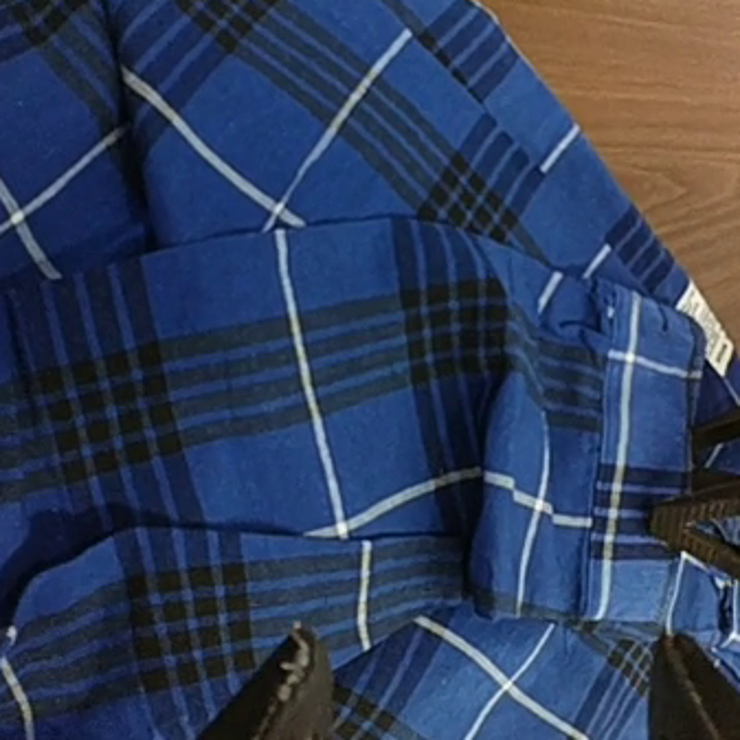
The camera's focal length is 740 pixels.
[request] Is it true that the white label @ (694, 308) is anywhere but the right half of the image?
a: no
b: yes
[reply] a
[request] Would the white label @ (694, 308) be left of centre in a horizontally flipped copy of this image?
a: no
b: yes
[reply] b
